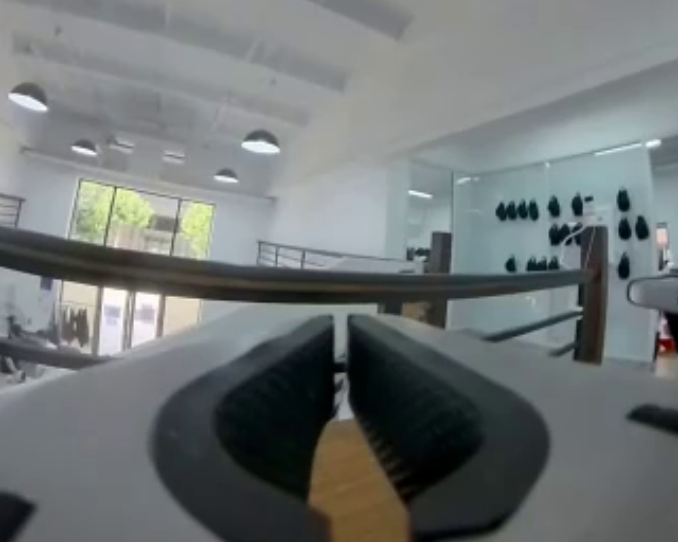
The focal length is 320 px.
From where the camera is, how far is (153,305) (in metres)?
7.190

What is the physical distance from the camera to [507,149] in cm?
367.6

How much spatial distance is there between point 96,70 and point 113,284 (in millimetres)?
5637

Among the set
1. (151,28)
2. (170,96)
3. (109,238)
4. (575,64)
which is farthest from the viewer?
(109,238)

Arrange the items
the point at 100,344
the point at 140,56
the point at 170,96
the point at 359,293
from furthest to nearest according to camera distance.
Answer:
the point at 100,344 > the point at 170,96 > the point at 140,56 > the point at 359,293

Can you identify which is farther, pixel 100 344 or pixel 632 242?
pixel 100 344

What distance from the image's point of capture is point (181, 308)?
728.1 centimetres

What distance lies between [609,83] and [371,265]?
2817 millimetres

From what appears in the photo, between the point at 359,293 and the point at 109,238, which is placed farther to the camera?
the point at 109,238

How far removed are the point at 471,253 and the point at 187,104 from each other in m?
5.665

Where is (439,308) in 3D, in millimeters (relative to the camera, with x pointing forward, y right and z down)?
(3031, 931, 372)

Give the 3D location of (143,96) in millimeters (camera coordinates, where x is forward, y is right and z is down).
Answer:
(4731, -3731, -2994)

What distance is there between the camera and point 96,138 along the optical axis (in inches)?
218.79

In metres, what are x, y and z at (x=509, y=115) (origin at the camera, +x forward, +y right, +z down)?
(2.163, 1.402, -1.168)

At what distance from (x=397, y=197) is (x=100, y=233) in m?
6.078

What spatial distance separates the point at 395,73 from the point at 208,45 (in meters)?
2.639

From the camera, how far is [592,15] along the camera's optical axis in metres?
1.382

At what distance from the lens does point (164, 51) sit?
11.940 feet

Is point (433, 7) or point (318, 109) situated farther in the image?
point (318, 109)

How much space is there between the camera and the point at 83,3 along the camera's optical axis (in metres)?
2.497

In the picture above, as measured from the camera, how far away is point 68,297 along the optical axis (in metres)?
6.294

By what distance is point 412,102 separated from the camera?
316.5cm

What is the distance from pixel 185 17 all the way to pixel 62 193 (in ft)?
16.252
